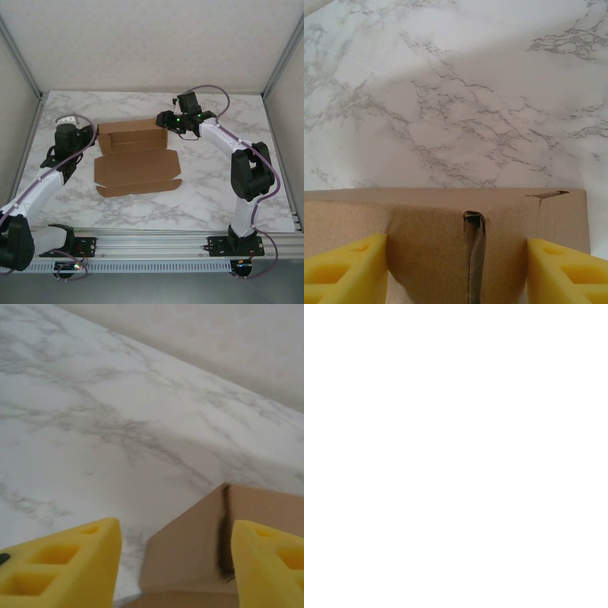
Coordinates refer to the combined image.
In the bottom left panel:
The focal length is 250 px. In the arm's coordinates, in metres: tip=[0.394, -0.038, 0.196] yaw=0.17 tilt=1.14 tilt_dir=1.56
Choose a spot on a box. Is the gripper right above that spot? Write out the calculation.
Box: at (189, 548)
Spot straight below the gripper: (108, 584)
Gap right in the picture ≈ 0.035 m
Gap up in the picture ≈ 0.012 m
Picture right, in the arm's axes = (cos(yaw), sin(yaw)) = (cos(0.17), sin(0.17)) = (0.986, 0.169)
Picture up, in the arm's axes = (-sin(yaw), cos(yaw)) = (-0.169, 0.986)
Move = gap right * picture right + gap up * picture up = 0.035 * (0.986, 0.169) + 0.012 * (-0.169, 0.986) = (0.032, 0.018) m
New position = tip + move = (0.394, -0.038) + (0.032, 0.018) = (0.426, -0.020) m
Length of the move = sqrt(0.032^2 + 0.018^2) = 0.037 m
Lined up (within 0.02 m)? 0.037 >= 0.02, so no
